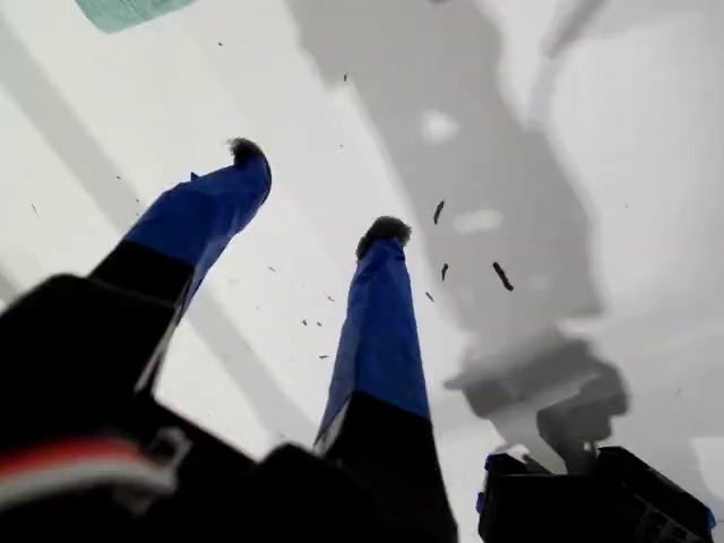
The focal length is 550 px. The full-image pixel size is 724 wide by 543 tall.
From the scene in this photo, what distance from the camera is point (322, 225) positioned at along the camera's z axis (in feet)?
0.846

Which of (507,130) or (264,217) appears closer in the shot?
(507,130)

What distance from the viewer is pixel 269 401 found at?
0.359 metres

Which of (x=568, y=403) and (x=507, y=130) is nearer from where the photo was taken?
(x=507, y=130)

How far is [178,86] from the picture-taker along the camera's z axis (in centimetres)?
23.8

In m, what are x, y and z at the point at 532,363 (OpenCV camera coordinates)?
(0.083, 0.044, 0.265)

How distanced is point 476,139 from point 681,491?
206 millimetres

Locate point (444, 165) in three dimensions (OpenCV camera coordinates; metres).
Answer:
(0.034, -0.042, 0.219)

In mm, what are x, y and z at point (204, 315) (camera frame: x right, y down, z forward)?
(-91, 25, 328)

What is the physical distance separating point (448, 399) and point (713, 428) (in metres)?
0.121

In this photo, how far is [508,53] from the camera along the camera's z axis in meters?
0.186

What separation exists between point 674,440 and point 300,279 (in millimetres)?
195

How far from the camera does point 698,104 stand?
17.7cm

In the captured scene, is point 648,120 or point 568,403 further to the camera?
point 568,403

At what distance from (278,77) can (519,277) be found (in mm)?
129

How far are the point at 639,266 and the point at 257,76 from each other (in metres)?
0.168

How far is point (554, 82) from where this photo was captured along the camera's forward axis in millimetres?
187

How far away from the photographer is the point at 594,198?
20.7 cm

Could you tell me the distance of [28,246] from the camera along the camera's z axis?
34.0cm

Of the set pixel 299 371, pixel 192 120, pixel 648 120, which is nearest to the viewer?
pixel 648 120

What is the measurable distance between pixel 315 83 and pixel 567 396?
186 millimetres

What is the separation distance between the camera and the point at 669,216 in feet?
0.663

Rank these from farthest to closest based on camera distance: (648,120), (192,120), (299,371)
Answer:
(299,371), (192,120), (648,120)
